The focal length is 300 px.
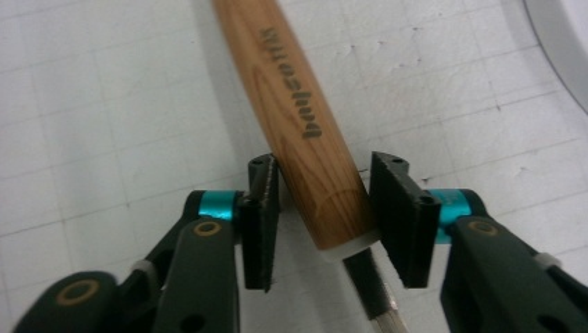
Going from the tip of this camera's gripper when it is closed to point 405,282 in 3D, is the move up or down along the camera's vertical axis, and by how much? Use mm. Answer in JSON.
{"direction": "down", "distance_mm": 21}

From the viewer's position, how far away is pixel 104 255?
10.5 centimetres

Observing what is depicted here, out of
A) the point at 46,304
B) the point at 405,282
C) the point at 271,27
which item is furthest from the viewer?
the point at 271,27

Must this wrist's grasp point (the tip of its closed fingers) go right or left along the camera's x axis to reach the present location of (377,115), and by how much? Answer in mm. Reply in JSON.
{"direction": "right", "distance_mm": 22}

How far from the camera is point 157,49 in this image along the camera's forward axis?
0.112 metres

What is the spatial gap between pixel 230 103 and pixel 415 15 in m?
0.078

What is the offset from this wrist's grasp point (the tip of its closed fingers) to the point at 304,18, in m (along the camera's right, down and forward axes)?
(-0.005, -0.063, 0.002)

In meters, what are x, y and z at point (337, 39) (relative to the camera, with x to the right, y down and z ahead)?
(0.017, -0.048, 0.114)

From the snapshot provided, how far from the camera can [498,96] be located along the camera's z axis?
0.114 metres

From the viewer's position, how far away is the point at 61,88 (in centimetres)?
11.0

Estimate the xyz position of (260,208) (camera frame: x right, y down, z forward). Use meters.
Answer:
(-0.007, 0.009, 0.065)

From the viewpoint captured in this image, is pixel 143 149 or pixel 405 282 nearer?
pixel 405 282

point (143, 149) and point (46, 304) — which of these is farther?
point (143, 149)

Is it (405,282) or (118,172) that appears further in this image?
(118,172)

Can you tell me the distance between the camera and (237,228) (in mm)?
72

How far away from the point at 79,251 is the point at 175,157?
0.047 metres

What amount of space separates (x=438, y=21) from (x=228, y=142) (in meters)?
0.093

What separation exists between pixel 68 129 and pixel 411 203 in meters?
0.118

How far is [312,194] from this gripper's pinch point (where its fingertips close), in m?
0.032

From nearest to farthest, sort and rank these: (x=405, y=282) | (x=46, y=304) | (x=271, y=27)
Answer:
(x=46, y=304) < (x=405, y=282) < (x=271, y=27)

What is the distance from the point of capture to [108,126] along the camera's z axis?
109mm

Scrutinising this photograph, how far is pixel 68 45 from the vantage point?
0.365 feet

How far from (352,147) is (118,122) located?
0.282 ft

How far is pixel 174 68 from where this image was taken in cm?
11.1

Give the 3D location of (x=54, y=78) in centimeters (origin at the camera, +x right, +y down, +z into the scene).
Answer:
(-8.8, -3.2, 11.0)

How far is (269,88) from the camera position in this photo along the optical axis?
0.304ft
